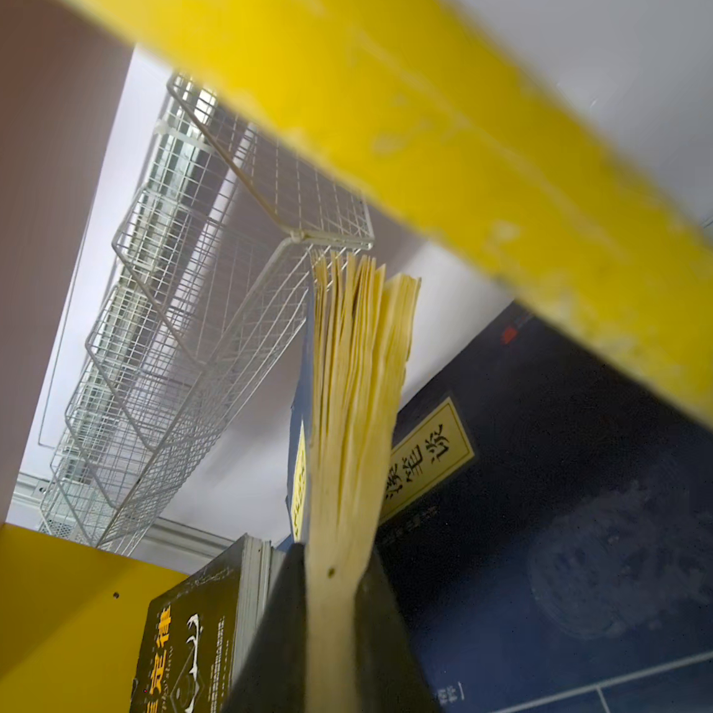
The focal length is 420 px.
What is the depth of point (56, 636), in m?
0.377
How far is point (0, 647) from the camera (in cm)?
35.3
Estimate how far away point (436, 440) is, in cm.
20.0
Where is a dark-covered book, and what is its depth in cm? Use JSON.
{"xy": [613, 571], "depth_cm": 12.9}
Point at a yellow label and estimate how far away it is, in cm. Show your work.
Position in the image: (435, 450)
Opposite edges: (402, 441), (434, 486)
Size in the image = √((434 - 402)² + (486 - 441)²) = 55 px
Real size ≈ 2.6 cm
Distance from the camera = focal length × real size / size in the image = 420 × 2.6 / 55 = 19.9 cm
